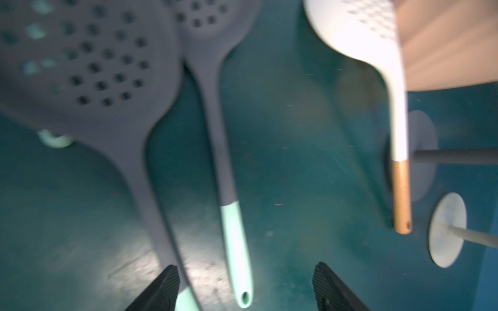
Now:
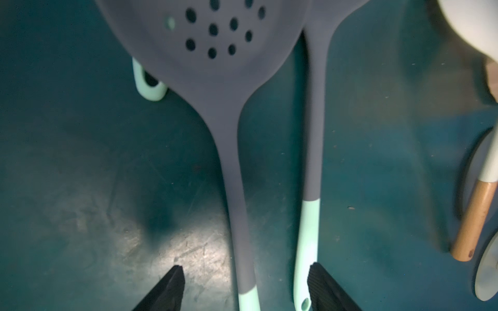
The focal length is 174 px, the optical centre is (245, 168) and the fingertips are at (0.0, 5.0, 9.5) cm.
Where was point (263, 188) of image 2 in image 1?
[183, 201]
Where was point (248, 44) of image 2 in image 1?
[137, 89]
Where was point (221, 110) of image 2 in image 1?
[122, 144]
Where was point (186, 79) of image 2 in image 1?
[84, 127]
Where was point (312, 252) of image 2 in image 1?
[240, 250]
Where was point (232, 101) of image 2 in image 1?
[132, 135]
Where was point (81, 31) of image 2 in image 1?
out of view
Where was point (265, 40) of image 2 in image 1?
[152, 83]
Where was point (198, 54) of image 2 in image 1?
[88, 106]
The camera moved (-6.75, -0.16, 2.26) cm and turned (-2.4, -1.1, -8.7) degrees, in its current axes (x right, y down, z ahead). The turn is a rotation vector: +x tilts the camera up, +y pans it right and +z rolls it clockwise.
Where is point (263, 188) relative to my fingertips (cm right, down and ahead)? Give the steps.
Match in image 1: (183, 201)
Lens distortion: small
Without the rotation = (183, 201) rotated by (2.4, 1.1, 8.7) degrees = (183, 184)
Parallax in x = 183 − 263 = -80 px
Pixels from centre = 183 − 245 = -62 px
Depth = (focal length × move right − pixels from centre × move ahead) ÷ parallax = (174 × (-6.75) − (-62) × 2.26) ÷ (-80) = (-1174.5 − (-140.12)) ÷ (-80) = -1034.38 ÷ (-80) = 12.9 cm
Right of the camera ≈ 1.3 cm
Down from the camera ≈ 1.3 cm
Offset = (right, down, depth) − fingertips = (1.3, 1.3, 12.9) − (0.0, 5.0, 9.5) = (1.3, -3.7, 3.4) cm
Would the fingertips close on that exact spot? no
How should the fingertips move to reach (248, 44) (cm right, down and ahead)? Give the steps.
Match in image 1: (137, 89)
Lens distortion: small
Without the rotation = (137, 89) rotated by (2.4, 1.1, 8.7) degrees = (153, 65)
Parallax in x = 153 − 248 = -95 px
Pixels from centre = 153 − 245 = -92 px
Depth = (focal length × move right − pixels from centre × move ahead) ÷ parallax = (174 × (-6.75) − (-92) × 2.26) ÷ (-95) = (-1174.5 − (-207.92)) ÷ (-95) = -966.58 ÷ (-95) = 10.2 cm
Right of the camera ≈ 0.1 cm
Down from the camera ≈ -6.8 cm
Offset = (right, down, depth) − fingertips = (0.1, -6.8, 10.2) − (0.0, 5.0, 9.5) = (0.1, -11.8, 0.7) cm
Would the fingertips close on that exact spot? no
